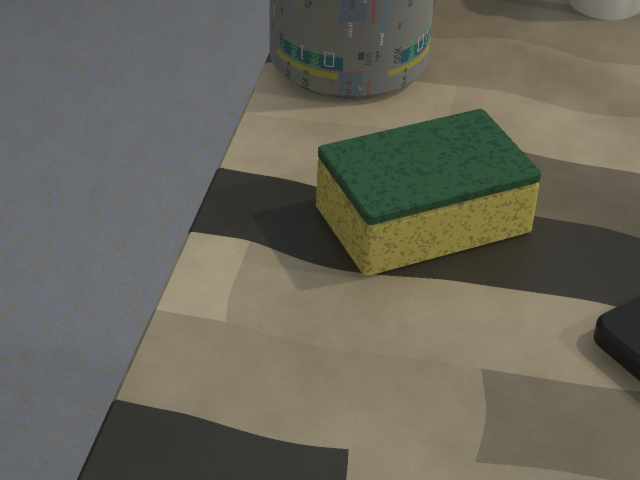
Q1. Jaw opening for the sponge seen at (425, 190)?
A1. about 6.6 centimeters

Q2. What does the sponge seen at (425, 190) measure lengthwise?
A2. about 10.1 centimeters

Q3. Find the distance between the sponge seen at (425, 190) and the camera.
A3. about 58.8 centimeters

